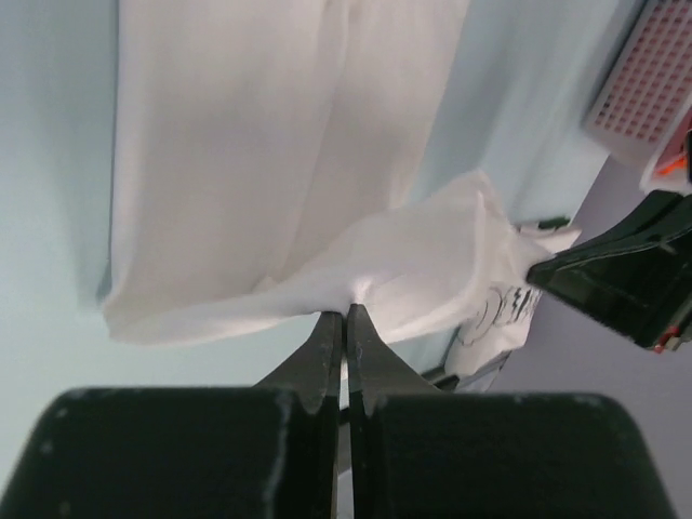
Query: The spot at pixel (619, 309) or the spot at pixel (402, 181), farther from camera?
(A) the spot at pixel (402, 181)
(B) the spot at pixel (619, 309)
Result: (A)
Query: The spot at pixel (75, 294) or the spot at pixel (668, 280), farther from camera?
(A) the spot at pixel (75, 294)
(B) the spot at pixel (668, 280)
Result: (B)
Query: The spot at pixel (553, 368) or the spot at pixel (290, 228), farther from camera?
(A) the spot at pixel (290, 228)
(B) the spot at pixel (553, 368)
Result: (B)
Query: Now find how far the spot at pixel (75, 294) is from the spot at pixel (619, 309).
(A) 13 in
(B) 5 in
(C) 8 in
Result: (A)
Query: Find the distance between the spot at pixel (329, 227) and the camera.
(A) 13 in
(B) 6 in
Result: (A)
